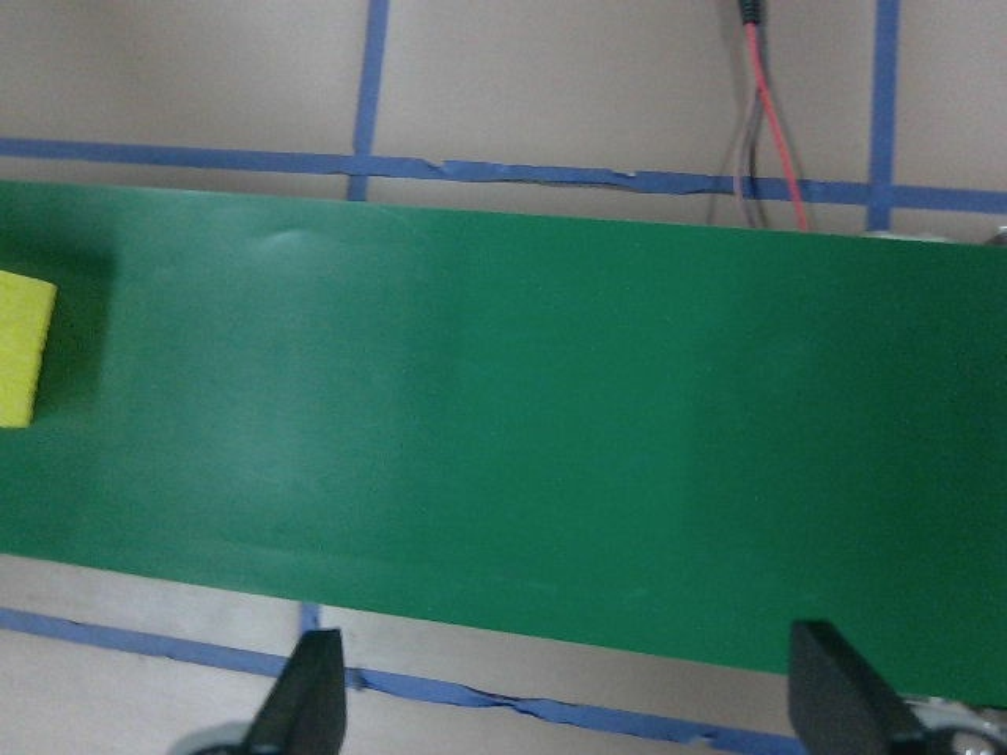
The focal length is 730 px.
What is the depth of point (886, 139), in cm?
31.8
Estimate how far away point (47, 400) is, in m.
0.296
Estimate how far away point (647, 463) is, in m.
0.259
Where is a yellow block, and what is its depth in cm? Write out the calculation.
Pixel: (25, 298)
Edge pixels: (28, 279), (28, 425)
Span in the image = 425 − 279 = 146 px
Real span ≈ 5.9 cm
Depth = focal length × real span / span in the image = 730 × 5.9 / 146 = 29.5 cm
